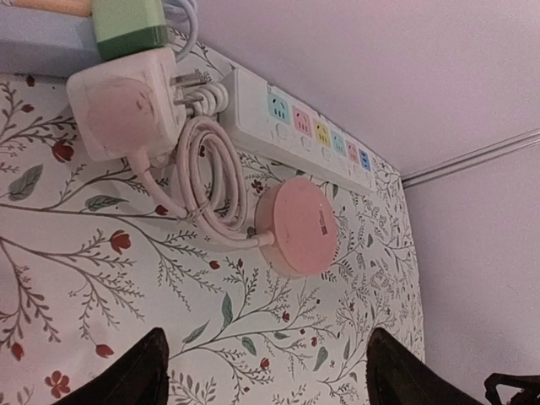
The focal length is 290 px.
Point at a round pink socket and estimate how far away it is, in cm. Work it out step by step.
Location: (297, 226)
Opposite edges: (283, 183), (310, 275)
Size in pixels = sqrt((310 - 283)^2 + (275 - 183)^2) = 96 px
Real size: about 9.3 cm
Depth = focal length * real size / size in pixels = 290 * 9.3 / 96 = 28.1 cm
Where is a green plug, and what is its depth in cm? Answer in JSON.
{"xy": [128, 25], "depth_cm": 13.0}
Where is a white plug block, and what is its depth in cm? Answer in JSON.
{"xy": [169, 78], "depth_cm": 15.0}
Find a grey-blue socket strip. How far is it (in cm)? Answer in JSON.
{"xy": [38, 52], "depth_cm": 12.5}
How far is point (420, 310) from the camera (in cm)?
58.6
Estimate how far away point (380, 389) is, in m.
0.076
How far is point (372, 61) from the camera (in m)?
0.334
